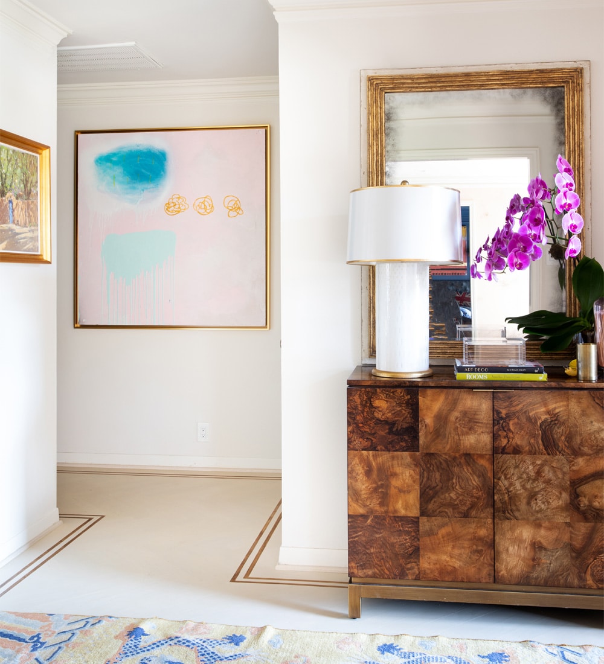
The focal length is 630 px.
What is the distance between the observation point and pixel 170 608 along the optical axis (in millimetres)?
2268

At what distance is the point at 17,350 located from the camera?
283 centimetres

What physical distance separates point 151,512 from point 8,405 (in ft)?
3.14

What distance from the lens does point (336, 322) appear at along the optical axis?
258 centimetres

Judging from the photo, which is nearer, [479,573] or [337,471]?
[479,573]

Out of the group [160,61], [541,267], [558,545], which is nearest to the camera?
[558,545]

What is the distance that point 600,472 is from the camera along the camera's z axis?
2035mm

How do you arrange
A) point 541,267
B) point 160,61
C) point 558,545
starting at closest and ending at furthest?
point 558,545 → point 541,267 → point 160,61

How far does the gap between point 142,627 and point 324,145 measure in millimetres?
1907

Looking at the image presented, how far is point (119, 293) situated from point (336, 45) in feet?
7.28

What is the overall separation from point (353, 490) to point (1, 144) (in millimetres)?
2048

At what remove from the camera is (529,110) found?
246 cm

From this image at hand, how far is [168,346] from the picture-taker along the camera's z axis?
4.08m

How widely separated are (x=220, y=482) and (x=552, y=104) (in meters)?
2.69

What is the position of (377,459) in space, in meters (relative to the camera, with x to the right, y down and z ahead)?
(0.26, 0.44, 2.15)

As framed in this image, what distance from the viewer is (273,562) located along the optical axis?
8.74 feet

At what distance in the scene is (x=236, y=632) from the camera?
208 centimetres

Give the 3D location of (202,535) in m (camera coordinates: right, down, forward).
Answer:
(-0.47, 0.96, 2.97)

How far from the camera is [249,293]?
397 cm

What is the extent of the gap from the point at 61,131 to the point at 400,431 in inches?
126

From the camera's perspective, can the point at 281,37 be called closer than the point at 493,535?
No

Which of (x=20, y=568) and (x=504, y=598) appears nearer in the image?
(x=504, y=598)

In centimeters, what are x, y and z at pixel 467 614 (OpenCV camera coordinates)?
(59, 100, 222)
